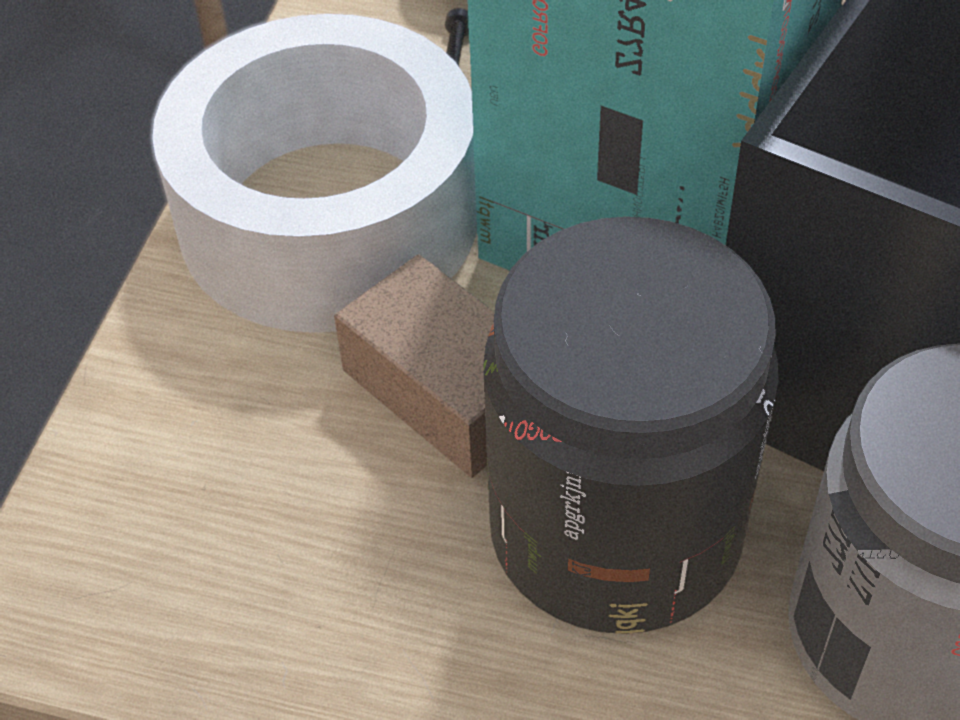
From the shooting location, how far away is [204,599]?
1.451ft

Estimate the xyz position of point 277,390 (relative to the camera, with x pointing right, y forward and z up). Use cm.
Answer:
(-6.7, 49.0, -1.0)

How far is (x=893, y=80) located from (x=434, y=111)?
154 mm

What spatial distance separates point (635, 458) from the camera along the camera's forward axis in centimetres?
36.1

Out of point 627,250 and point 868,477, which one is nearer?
point 868,477

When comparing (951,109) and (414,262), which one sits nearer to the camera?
(414,262)

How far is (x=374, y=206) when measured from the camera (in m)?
0.474

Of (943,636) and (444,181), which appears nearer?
(943,636)

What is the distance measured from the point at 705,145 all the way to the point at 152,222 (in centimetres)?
125.8

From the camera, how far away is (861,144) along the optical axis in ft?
1.626

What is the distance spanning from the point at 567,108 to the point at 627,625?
153 mm

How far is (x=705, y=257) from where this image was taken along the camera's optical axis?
38.3 cm

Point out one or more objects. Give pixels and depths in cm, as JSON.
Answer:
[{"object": "bolt", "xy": [456, 32], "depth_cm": 58.7}, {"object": "box", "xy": [423, 356], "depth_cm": 45.8}]

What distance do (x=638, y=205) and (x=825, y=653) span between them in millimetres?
147

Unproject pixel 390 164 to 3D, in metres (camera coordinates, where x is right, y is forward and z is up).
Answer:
(-0.033, 0.554, 0.073)

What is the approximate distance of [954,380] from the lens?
36.5 centimetres

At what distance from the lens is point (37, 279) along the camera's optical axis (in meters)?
1.563

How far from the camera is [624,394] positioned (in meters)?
0.357
